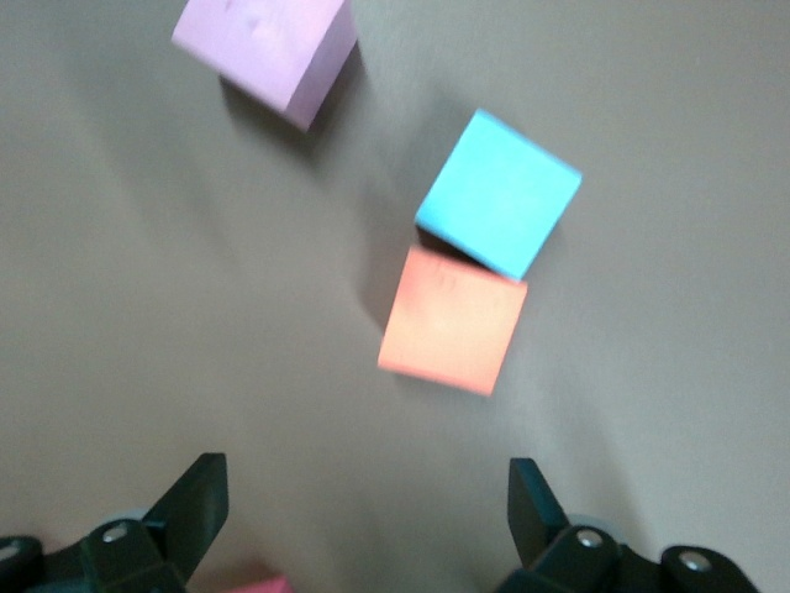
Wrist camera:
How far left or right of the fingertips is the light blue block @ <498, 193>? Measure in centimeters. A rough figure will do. right: 6
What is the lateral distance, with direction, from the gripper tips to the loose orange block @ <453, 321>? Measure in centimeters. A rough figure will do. right: 4
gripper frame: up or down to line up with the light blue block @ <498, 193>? up
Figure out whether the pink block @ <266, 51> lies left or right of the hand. left
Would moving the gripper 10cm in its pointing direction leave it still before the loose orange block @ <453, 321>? no
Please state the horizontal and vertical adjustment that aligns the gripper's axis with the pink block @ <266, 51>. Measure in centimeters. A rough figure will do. left: 5 and up: 17
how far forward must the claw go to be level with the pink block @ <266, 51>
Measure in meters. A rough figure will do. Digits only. 0.07
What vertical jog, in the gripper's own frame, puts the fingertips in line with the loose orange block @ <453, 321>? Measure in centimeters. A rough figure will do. up: 4
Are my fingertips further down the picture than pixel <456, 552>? no
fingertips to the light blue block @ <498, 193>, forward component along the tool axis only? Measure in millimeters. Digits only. 78
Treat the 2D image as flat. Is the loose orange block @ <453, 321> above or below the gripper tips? above
